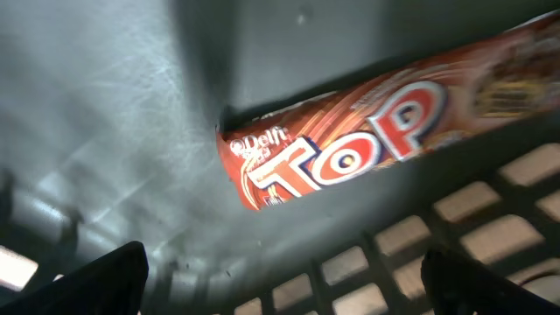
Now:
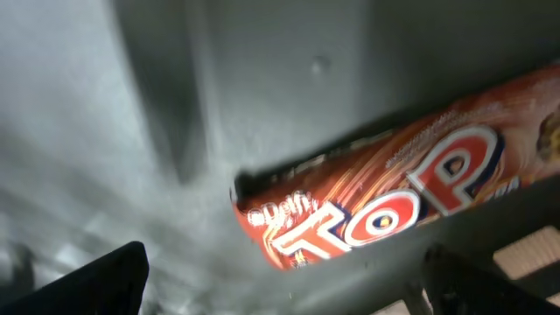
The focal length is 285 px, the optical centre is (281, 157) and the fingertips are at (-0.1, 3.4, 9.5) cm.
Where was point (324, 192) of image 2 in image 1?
[299, 127]
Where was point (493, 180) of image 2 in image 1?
[439, 131]
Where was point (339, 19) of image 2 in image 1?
out of view
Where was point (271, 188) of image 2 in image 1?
[253, 124]
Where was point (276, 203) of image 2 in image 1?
[256, 136]
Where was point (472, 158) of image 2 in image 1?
[422, 110]
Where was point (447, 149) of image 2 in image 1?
[402, 99]
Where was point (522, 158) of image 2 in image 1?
[462, 114]
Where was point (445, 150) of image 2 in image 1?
[401, 99]
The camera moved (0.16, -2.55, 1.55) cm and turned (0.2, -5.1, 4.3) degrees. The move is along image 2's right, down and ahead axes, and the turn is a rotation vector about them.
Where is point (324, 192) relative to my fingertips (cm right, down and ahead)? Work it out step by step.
Match in image 1: (299, 127)
Lens distortion: small
Without the rotation = (299, 127) rotated by (-0.2, 5.1, -4.3) degrees = (322, 125)
Parallax in y = 125 - 192 = -67 px
Pixels from centre = 125 - 157 = -32 px
Depth = (focal length × move down - pixels from centre × move ahead) / parallax = (285 × (-2.55) - (-32) × 1.55) / (-67) = (-726.75 - (-49.6)) / (-67) = -677.15 / (-67) = 10.1 cm
Right of the camera = (x - centre x) × depth / focal length = (324 - 281) × 10.1 / 285 = 1.5 cm
Down from the camera = (y - centre y) × depth / focal length = (192 - 157) × 10.1 / 285 = 1.2 cm
Offset = (right, down, depth) - fingertips = (1.5, 1.2, 10.1) - (-0.1, 3.4, 9.5) = (1.6, -2.2, 0.6) cm
Would closing now pinch that exact spot? maybe
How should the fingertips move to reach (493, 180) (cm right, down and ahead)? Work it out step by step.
Match in image 1: (439, 131)
Lens distortion: small
Without the rotation = (439, 131) rotated by (-0.2, 5.1, -4.3) degrees = (471, 117)
Parallax in y = 117 - 180 = -63 px
Pixels from centre = 117 - 157 = -40 px
Depth = (focal length × move down - pixels from centre × move ahead) / parallax = (285 × (-2.55) - (-40) × 1.55) / (-63) = (-726.75 - (-62)) / (-63) = -664.75 / (-63) = 10.6 cm
Right of the camera = (x - centre x) × depth / focal length = (493 - 281) × 10.6 / 285 = 7.9 cm
Down from the camera = (y - centre y) × depth / focal length = (180 - 157) × 10.6 / 285 = 0.9 cm
Offset = (right, down, depth) - fingertips = (7.9, 0.9, 10.6) - (-0.1, 3.4, 9.5) = (8.0, -2.5, 1.1) cm
Would closing now pinch that exact spot? no
